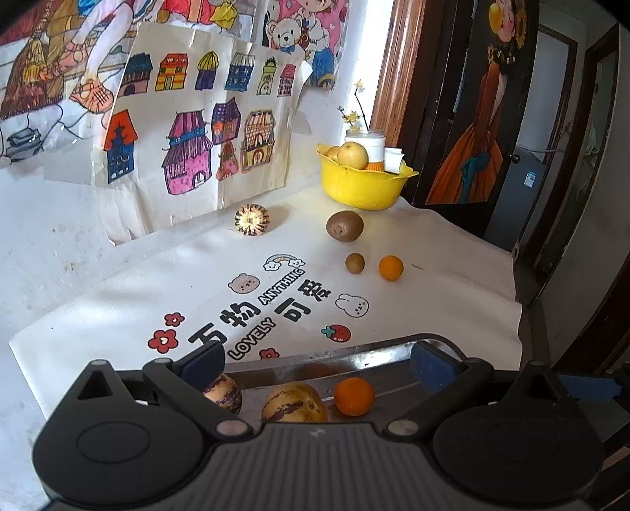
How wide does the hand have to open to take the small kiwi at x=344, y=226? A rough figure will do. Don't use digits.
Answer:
Six centimetres.
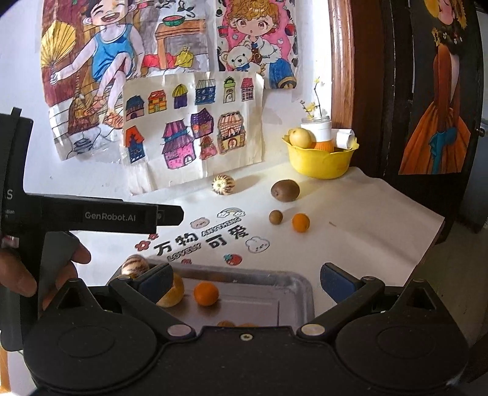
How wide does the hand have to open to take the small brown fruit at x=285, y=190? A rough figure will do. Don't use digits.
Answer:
Six centimetres.
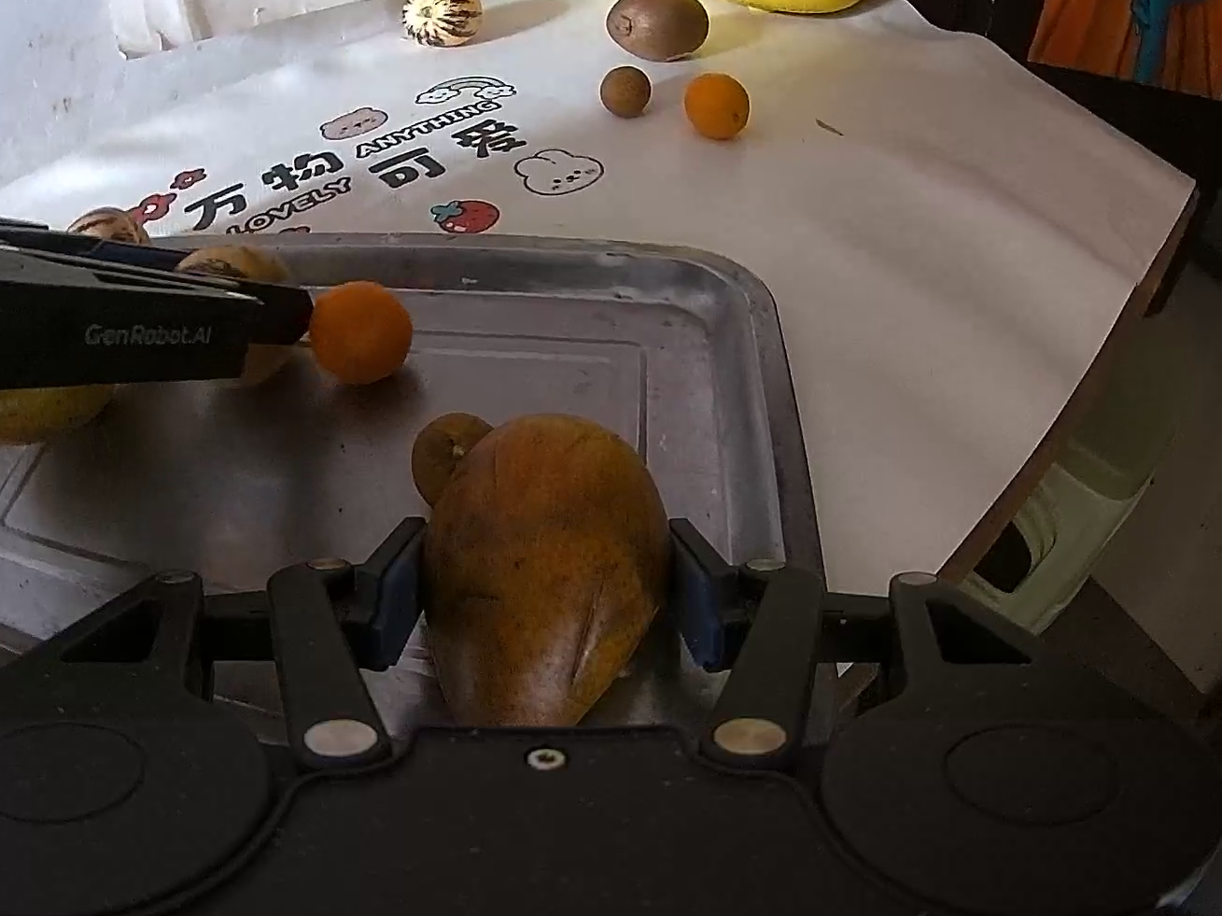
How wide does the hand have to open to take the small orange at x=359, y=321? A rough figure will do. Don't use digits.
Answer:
Three centimetres.
